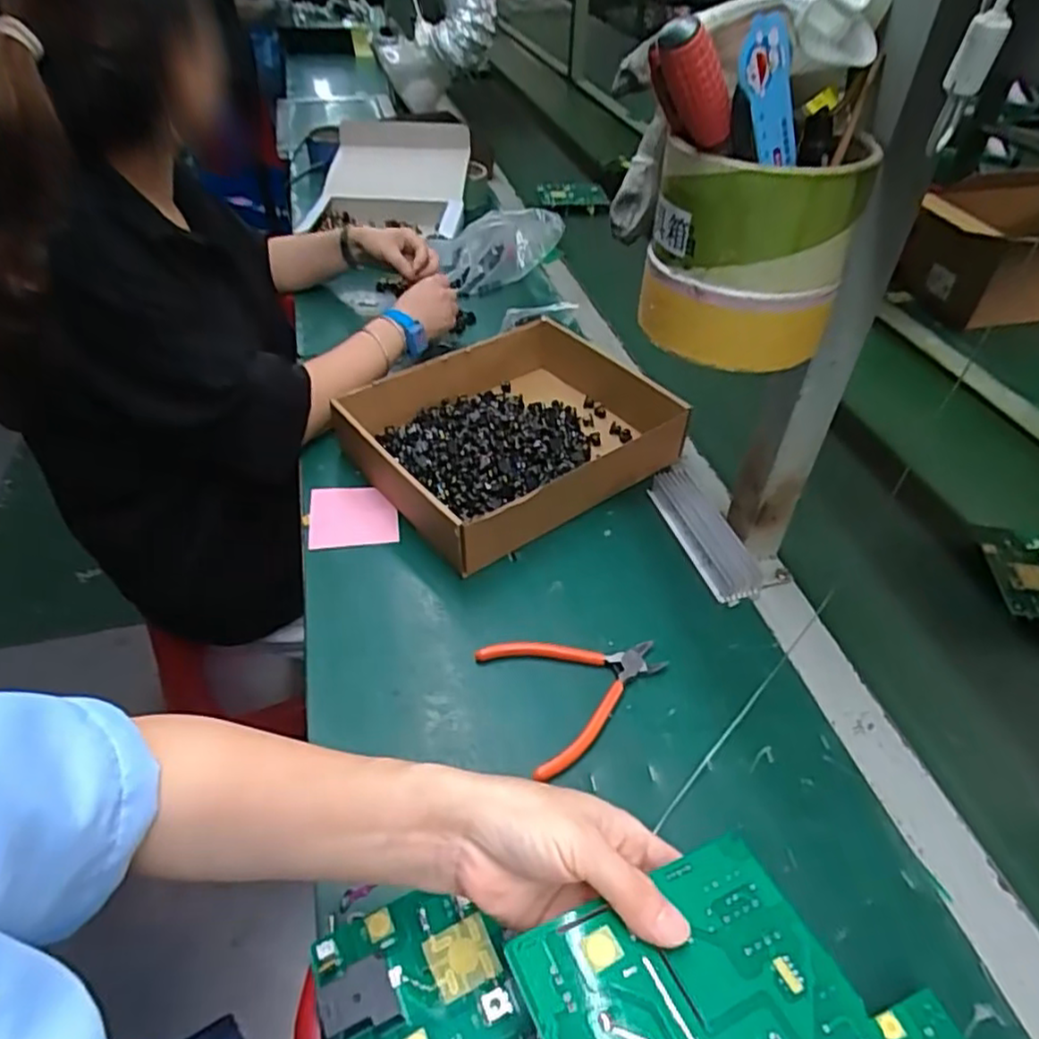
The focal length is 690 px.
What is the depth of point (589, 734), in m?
0.542
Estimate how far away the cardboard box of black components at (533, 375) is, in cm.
74.2
